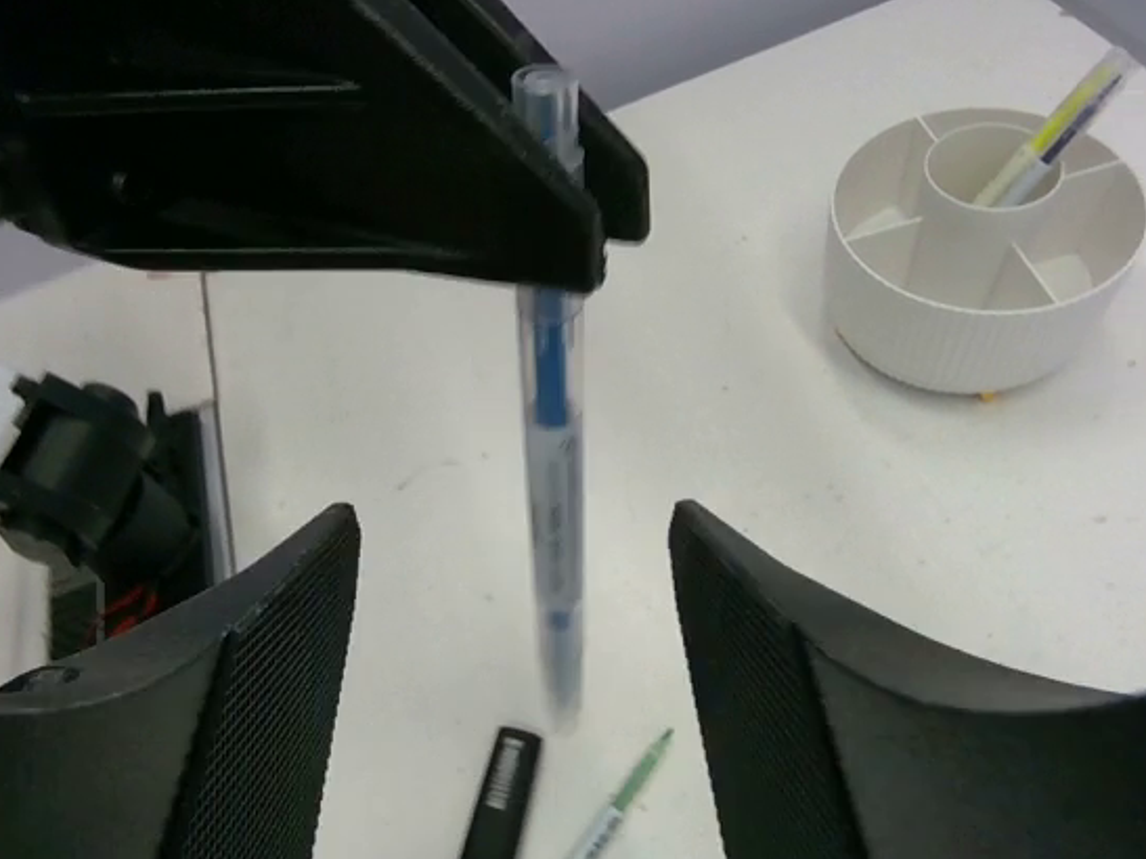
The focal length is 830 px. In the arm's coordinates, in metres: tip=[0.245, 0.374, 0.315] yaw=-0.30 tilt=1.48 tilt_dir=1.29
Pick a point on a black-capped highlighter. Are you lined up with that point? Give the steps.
Black-capped highlighter: at (495, 788)
Spot straight below the gripper: (660, 787)
Offset right in the picture ≈ -0.078 m
Offset up in the picture ≈ 0.000 m
Picture right, in the arm's axes = (cos(yaw), sin(yaw)) = (cos(-0.30), sin(-0.30)) = (0.955, -0.296)
Picture up, in the arm's axes = (-sin(yaw), cos(yaw)) = (0.296, 0.955)
Move = offset right × picture right + offset up × picture up = -0.078 × (0.955, -0.296) + 0.000 × (0.296, 0.955) = (-0.074, 0.023) m
Target = tip + move = (0.245, 0.374) + (-0.074, 0.023) = (0.171, 0.397) m
Length of the move = √((-0.074)² + 0.023²) = 0.077 m
Lined up (within 0.02 m)? 0.077 ≥ 0.02, so no
